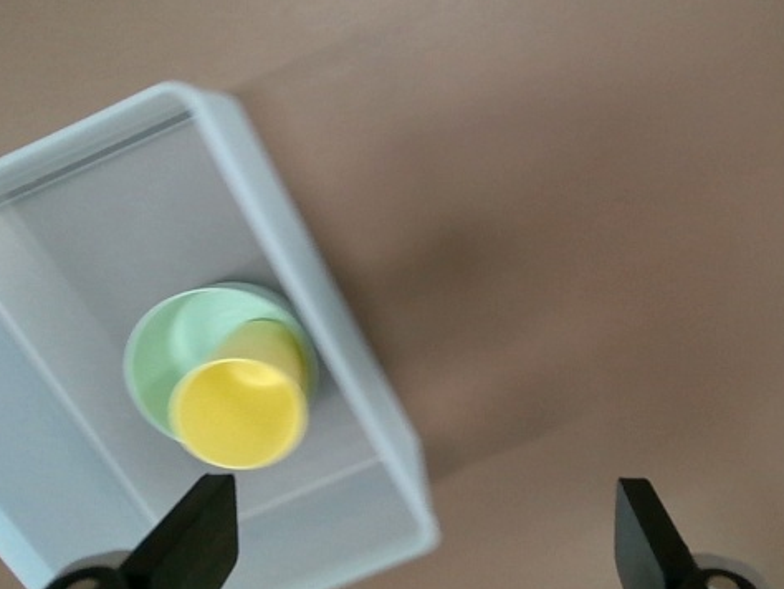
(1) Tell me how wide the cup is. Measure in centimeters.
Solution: 8.6 cm
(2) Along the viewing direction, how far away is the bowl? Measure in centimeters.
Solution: 44.5 cm
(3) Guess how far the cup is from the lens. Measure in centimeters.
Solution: 40.7 cm
